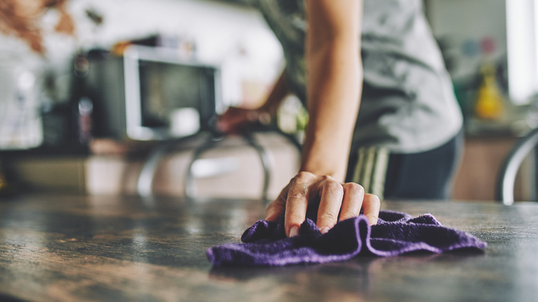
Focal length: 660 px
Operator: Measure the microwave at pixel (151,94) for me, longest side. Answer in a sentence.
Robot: I'd put the microwave at pixel (151,94) at 0.4 metres.
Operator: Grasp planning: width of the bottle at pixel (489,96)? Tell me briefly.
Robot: Just about 0.1 metres.
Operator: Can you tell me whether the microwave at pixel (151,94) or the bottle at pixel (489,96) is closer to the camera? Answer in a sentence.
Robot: It's the microwave.
